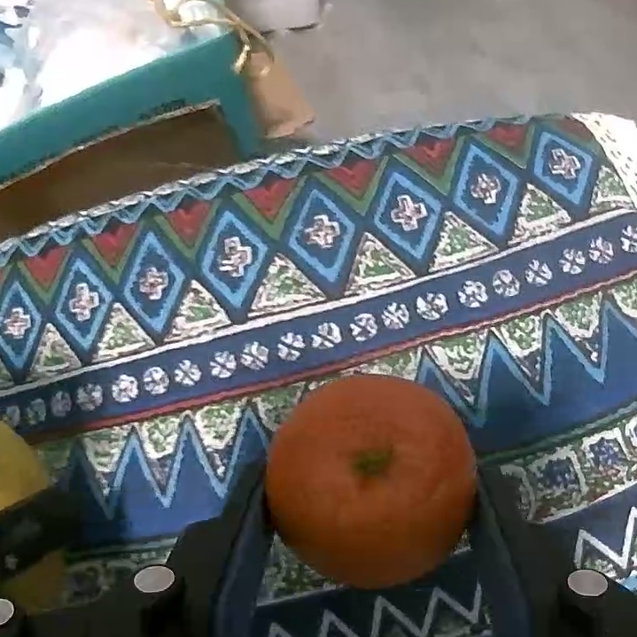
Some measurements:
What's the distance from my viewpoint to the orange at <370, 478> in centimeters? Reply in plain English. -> About 9.6 centimeters from the camera.
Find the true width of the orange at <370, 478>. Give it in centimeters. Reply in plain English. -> Around 4.1 centimeters, I'd say.
